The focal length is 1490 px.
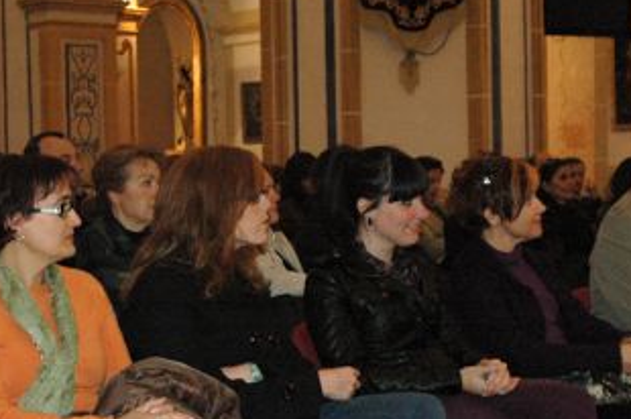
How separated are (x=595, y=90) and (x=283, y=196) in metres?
7.28

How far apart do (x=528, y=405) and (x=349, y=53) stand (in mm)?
6486

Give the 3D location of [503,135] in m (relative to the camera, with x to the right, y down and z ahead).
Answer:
(1.29, -0.51, 10.36)

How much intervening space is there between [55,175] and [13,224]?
15cm

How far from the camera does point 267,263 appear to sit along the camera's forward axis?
545cm

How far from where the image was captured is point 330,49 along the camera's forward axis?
33.6 feet

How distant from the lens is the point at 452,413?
12.9 feet

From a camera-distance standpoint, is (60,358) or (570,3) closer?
(60,358)

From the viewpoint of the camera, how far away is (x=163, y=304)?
3.64m

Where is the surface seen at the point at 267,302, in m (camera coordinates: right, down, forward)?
(-0.12, 0.24, 3.79)

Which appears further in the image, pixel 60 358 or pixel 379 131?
pixel 379 131

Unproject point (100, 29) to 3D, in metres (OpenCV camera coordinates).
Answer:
(-1.88, -1.58, 13.05)

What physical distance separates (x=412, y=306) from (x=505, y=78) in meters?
6.60

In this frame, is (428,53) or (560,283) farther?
(428,53)

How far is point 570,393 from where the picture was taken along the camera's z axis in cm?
392

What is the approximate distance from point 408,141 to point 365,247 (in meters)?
6.47

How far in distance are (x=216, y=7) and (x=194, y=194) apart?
14.9 m

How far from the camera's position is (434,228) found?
7601 millimetres

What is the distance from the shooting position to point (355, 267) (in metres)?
3.98

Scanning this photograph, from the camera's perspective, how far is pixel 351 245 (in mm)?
4017

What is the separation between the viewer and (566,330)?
450 centimetres

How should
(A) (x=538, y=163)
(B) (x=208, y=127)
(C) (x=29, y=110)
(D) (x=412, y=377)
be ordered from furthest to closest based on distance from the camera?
1. (B) (x=208, y=127)
2. (C) (x=29, y=110)
3. (A) (x=538, y=163)
4. (D) (x=412, y=377)

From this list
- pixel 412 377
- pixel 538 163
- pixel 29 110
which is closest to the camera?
pixel 412 377
